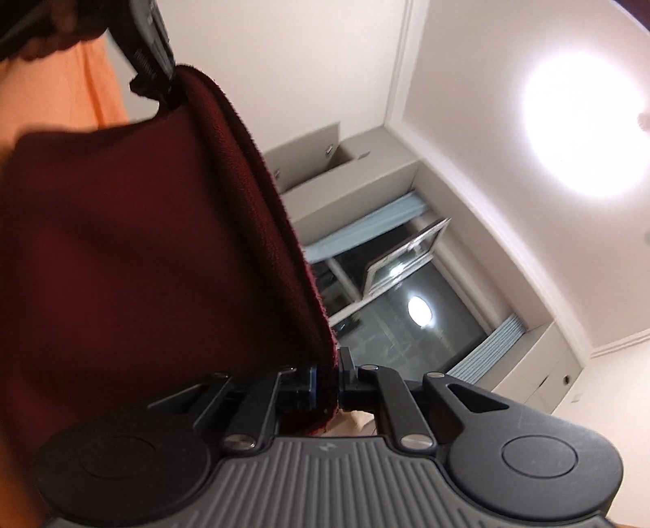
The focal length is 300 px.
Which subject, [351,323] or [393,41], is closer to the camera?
[393,41]

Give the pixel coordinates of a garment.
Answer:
(97, 89)

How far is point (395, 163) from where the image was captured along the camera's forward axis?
2.488 meters

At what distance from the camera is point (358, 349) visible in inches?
106.93

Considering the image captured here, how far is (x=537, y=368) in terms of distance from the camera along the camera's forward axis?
1.867 m

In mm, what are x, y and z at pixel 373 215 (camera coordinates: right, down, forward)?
(415, -654, 2759)

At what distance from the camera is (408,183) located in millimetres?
2787

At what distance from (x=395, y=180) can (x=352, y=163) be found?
438mm

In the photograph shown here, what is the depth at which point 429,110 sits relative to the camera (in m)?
2.322

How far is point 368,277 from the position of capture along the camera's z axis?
2332mm

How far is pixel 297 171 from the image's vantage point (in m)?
2.550

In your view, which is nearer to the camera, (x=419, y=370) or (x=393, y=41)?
(x=393, y=41)

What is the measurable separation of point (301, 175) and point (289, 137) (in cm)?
48.2

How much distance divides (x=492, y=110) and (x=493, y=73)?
31.8 cm

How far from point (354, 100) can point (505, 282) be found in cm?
207.1

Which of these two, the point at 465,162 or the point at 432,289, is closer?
the point at 465,162

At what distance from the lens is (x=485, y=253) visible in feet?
8.109

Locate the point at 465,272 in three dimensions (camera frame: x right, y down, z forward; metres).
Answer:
(1.343, -0.122, 2.768)
